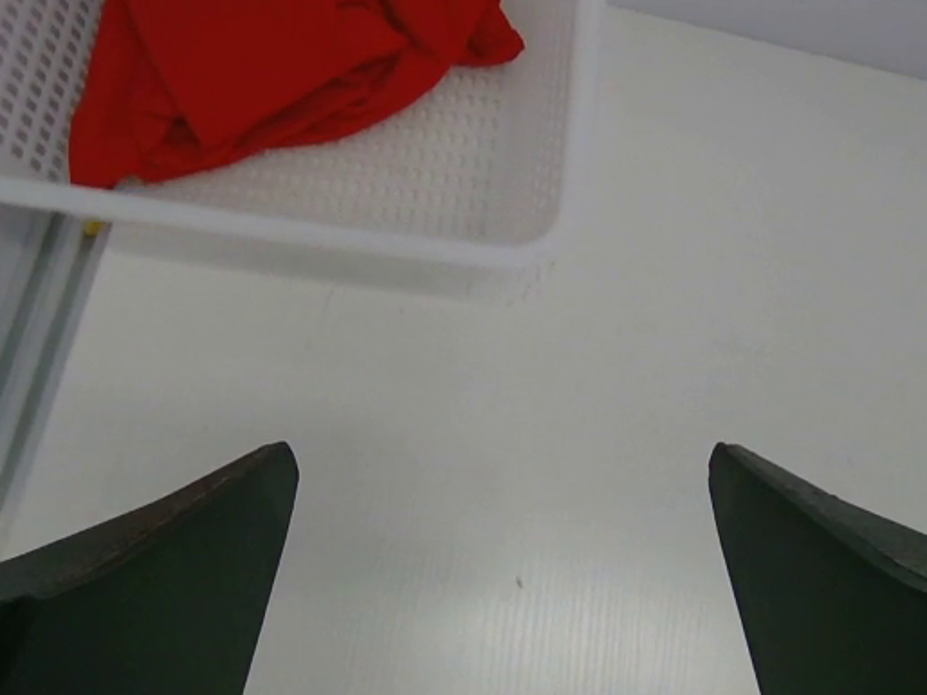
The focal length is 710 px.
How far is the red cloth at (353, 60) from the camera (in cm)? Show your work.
Real size ≈ 26.3 cm
Opposite edges: (92, 60), (509, 60)
Size in pixels = 509 − 92 = 417 px
Depth = focal length × real size / size in pixels = 710 × 26.3 / 417 = 44.8 cm
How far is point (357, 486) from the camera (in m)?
0.423
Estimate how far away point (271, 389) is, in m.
0.429
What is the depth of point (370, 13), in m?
0.439
